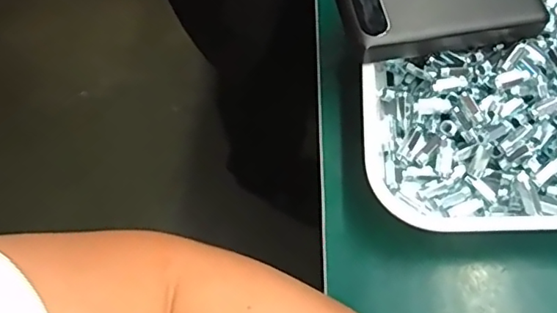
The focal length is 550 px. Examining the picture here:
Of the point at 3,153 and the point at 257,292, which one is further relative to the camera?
the point at 3,153

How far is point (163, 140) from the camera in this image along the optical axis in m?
1.35

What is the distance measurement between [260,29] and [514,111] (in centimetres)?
33.5

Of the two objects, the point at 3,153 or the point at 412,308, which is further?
the point at 3,153

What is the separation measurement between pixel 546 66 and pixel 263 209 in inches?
34.31

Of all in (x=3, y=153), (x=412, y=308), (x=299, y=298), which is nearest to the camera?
(x=299, y=298)

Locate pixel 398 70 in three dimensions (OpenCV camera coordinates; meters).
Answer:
(0.098, -0.070, 0.436)

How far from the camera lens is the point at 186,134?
132.9 cm

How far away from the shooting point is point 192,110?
1341 mm

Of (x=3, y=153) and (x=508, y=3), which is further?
(x=3, y=153)

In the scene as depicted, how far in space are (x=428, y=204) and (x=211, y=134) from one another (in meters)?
0.93

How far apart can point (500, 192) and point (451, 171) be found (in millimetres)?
39

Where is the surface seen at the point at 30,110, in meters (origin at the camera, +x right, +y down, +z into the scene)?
(-0.573, -0.114, 1.448)

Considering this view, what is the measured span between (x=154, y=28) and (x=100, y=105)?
8.83 inches

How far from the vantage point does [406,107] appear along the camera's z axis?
402mm

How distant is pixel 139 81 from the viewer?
140.6cm

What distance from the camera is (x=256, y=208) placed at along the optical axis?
1219 millimetres

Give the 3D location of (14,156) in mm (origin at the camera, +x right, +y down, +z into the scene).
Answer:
(-590, -4, 1413)

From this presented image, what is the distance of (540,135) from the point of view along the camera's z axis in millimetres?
374

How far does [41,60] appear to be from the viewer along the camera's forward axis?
1.52 metres

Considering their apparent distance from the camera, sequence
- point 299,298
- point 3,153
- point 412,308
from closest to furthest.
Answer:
point 299,298
point 412,308
point 3,153

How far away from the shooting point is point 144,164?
1.34 meters

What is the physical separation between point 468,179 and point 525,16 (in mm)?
135
